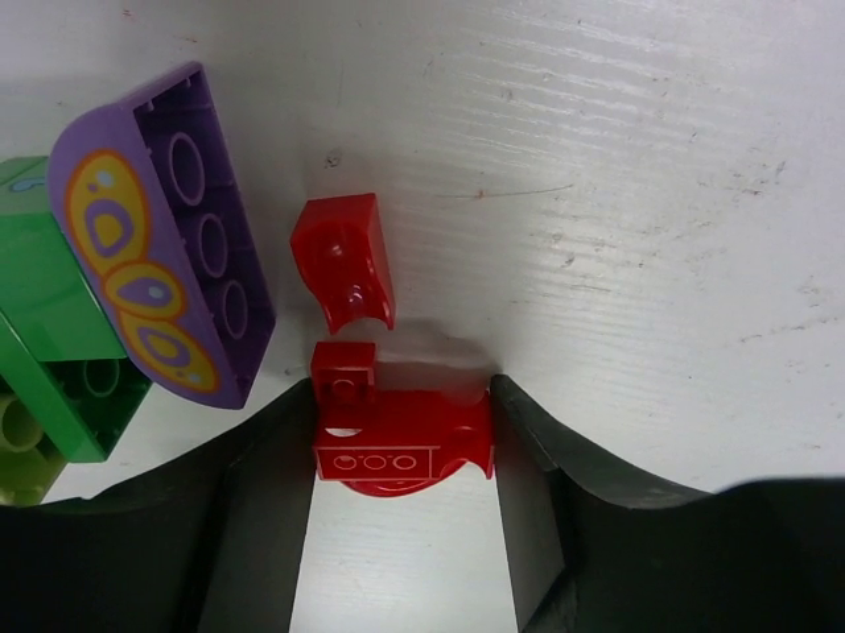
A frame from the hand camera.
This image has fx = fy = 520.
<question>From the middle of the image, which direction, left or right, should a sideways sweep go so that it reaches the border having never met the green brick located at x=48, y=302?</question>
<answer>Right.</answer>
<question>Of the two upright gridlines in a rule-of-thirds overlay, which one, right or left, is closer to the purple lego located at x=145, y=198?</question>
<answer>Left.</answer>
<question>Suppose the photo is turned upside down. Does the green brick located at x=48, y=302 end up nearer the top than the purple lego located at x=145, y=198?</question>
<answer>Yes.</answer>
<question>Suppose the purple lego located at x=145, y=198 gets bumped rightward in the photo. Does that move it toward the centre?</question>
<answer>Yes.</answer>
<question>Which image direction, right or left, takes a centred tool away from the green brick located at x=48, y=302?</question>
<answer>Right.</answer>
